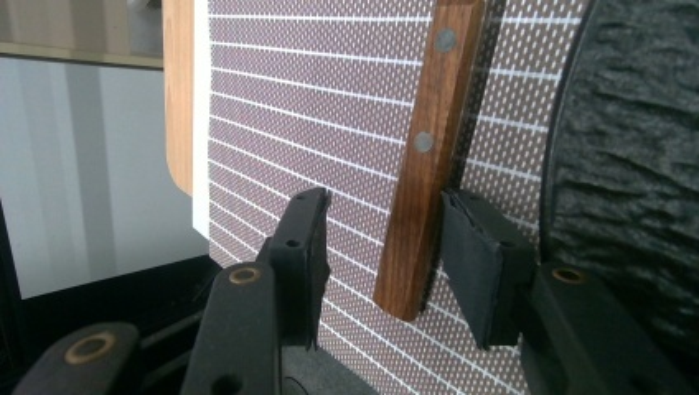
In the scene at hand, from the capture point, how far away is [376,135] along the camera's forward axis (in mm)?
126

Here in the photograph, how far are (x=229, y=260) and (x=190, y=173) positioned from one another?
10.2 centimetres

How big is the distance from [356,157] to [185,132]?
0.19m

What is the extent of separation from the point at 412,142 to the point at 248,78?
4.13 inches

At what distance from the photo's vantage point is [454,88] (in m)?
0.10

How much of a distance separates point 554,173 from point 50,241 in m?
1.29

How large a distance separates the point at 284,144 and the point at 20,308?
37.53 inches

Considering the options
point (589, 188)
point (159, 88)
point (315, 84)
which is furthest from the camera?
point (159, 88)

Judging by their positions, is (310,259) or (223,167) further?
(223,167)

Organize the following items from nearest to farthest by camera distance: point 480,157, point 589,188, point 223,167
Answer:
point 589,188 < point 480,157 < point 223,167

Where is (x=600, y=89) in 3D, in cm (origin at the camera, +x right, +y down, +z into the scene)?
(4.4, -1.9, 6.3)

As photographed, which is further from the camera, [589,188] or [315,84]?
[315,84]

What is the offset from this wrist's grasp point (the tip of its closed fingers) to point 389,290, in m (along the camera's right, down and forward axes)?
(0.004, 0.025, 0.010)

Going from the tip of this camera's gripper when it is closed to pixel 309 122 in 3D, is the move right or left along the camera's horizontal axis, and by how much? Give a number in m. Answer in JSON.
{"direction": "left", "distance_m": 0.027}

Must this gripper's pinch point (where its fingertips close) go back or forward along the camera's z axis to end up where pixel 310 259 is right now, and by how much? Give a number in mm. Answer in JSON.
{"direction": "back", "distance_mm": 37}

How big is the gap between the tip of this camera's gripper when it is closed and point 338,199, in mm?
35

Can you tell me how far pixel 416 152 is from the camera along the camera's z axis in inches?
3.97

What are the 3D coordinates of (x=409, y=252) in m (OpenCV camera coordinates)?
(0.019, 0.018, 0.115)

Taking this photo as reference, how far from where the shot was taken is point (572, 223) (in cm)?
7.0

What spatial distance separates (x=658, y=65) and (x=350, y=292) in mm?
121

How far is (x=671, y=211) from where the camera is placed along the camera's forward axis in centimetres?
6.2

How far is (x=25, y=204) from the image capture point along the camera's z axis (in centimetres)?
94.0

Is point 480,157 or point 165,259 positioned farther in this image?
point 165,259

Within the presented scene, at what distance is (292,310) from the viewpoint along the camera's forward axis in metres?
0.08

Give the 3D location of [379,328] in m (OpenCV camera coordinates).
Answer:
(0.012, 0.052, 0.141)

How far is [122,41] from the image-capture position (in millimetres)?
1048

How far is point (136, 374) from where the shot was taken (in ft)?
0.18
